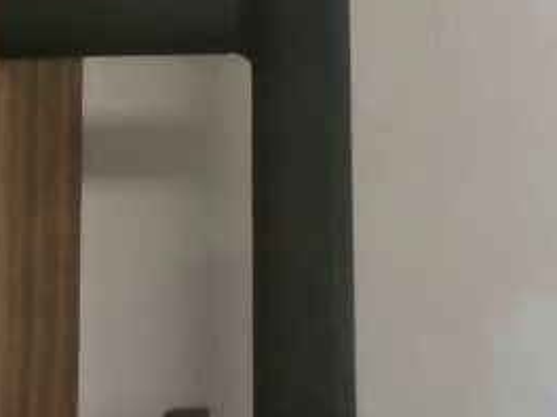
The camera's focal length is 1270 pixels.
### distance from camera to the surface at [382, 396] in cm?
24.6

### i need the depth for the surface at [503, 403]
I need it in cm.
24.3

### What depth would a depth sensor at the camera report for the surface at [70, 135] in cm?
25.0

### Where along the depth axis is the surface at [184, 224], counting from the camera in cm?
25.6

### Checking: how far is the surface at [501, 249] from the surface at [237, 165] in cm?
5.5

